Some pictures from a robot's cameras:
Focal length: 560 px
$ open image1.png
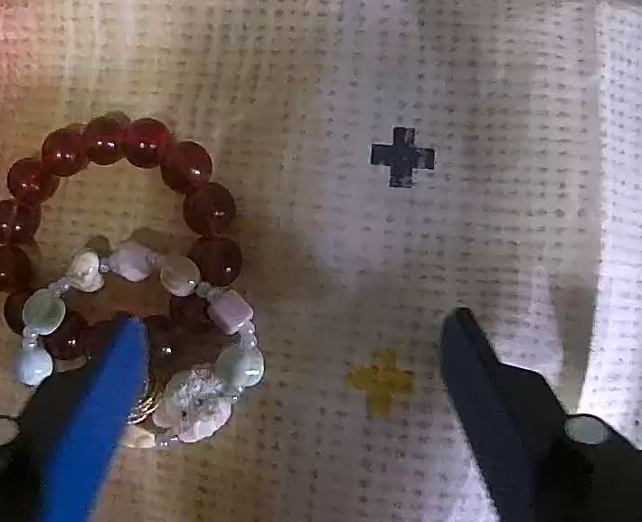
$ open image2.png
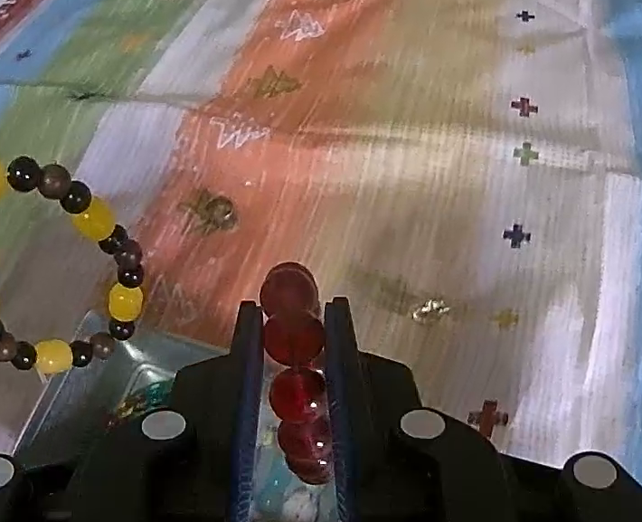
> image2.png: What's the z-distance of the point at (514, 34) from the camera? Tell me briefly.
The point at (514, 34) sits 16.0 in from the camera.
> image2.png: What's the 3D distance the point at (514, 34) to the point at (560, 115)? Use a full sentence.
From the point at (514, 34) to the point at (560, 115) it is 3.7 in.
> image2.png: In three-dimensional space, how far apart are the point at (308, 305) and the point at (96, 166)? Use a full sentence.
The point at (96, 166) lies at a distance from the point at (308, 305) of about 11.6 in.
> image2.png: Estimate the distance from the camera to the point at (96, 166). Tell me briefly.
The point at (96, 166) is at a depth of 14.4 in.
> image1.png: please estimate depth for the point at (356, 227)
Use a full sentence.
From the lens, the point at (356, 227) is about 5.4 in away.
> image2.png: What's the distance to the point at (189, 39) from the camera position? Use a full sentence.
The distance between the lens and the point at (189, 39) is 17.4 in.
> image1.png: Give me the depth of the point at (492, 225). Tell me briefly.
The point at (492, 225) sits 5.3 in from the camera.
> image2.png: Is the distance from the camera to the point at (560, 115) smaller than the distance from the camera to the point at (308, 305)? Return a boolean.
False
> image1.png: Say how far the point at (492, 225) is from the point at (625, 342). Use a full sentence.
The straight-line distance between the point at (492, 225) and the point at (625, 342) is 1.9 in.
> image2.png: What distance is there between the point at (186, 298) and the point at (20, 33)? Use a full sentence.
Measured in 3D, the distance from the point at (186, 298) to the point at (20, 33) is 15.5 in.
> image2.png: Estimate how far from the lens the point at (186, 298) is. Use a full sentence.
The camera sees the point at (186, 298) at a depth of 12.6 in.
